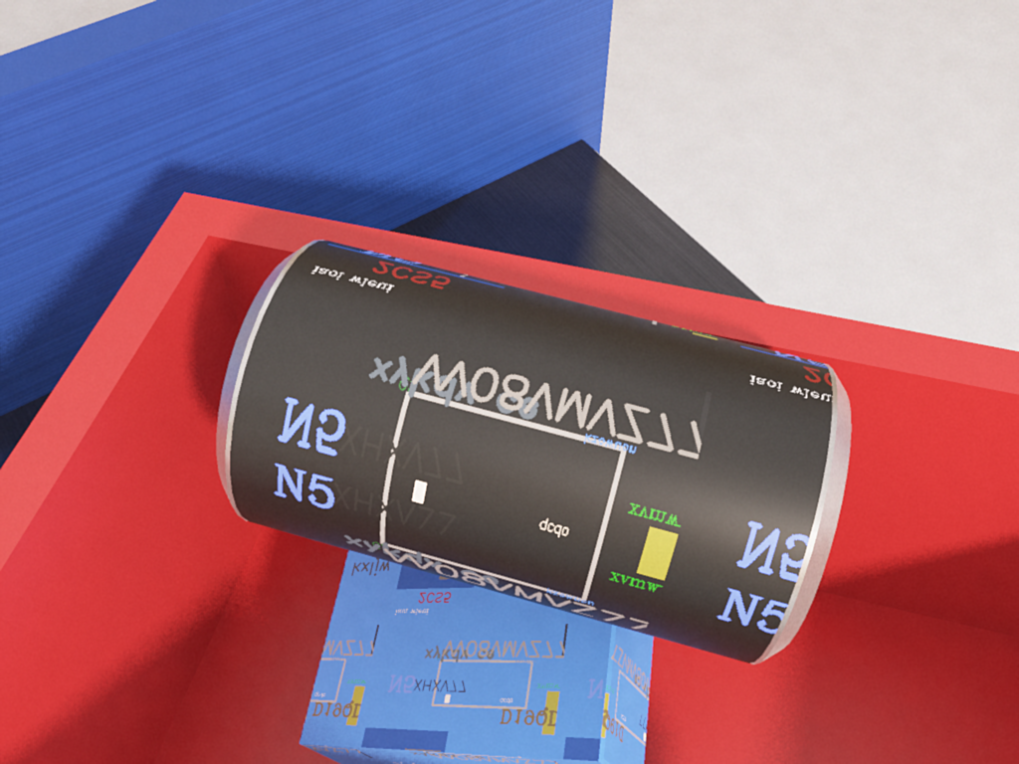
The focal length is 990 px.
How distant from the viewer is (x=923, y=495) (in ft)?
0.878

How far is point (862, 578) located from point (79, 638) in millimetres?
227

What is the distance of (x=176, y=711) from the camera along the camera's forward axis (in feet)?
0.987

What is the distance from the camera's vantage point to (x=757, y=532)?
18.2 cm

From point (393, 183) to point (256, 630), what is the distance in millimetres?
189

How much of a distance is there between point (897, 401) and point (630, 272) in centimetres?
18.5

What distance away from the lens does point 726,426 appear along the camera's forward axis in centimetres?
18.6

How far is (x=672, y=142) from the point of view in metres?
1.661

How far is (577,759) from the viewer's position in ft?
0.705

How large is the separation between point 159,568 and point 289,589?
0.203 feet

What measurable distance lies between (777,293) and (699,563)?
1.336 m

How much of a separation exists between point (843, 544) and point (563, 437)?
0.488ft

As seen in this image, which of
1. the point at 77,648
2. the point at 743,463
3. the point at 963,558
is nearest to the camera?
the point at 743,463

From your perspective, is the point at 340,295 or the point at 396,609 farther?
the point at 396,609

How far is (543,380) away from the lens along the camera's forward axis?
0.190m

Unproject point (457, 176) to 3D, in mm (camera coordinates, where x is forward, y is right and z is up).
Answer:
(429, -23, 89)

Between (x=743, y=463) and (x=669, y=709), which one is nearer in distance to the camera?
(x=743, y=463)

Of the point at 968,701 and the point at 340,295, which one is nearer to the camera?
the point at 340,295

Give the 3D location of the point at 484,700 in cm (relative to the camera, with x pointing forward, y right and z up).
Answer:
(23.2, -0.6, -7.5)

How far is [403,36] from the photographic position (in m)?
0.360

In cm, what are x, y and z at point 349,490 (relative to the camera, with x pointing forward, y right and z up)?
(19.5, -3.2, -2.2)

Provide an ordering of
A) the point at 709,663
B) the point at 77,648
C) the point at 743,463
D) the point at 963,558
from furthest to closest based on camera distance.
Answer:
1. the point at 709,663
2. the point at 963,558
3. the point at 77,648
4. the point at 743,463

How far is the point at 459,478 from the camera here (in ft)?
0.620
